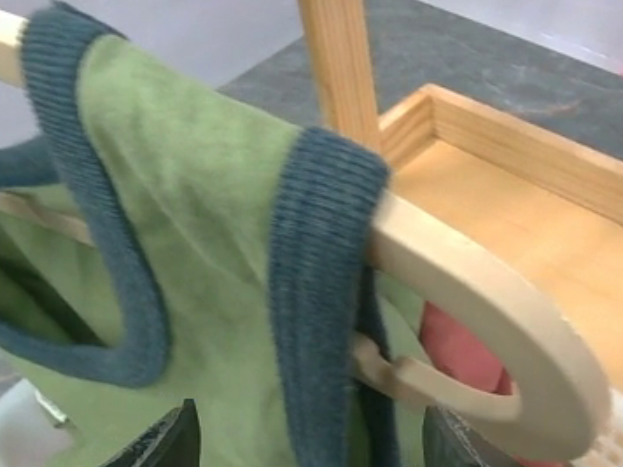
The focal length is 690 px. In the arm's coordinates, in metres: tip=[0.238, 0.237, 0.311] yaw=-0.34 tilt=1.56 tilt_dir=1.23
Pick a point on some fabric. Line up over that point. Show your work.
Fabric: at (189, 184)
Going straight down, the gripper lands at: (311, 425)
Offset right in the picture: about -0.011 m
Offset up in the picture: about 0.015 m
Picture right, in the arm's axes = (cos(yaw), sin(yaw)) = (cos(-0.34), sin(-0.34)) = (0.943, -0.333)
Picture up, in the arm's axes = (-sin(yaw), cos(yaw)) = (0.333, 0.943)
Move = offset right * picture right + offset up * picture up = -0.011 * (0.943, -0.333) + 0.015 * (0.333, 0.943) = (-0.005, 0.018) m
Target = tip + move = (0.238, 0.237) + (-0.005, 0.018) = (0.233, 0.255) m
Length of the move = sqrt((-0.005)^2 + 0.018^2) = 0.019 m
Already lined up (within 0.02 m)? 0.019 < 0.02, so yes
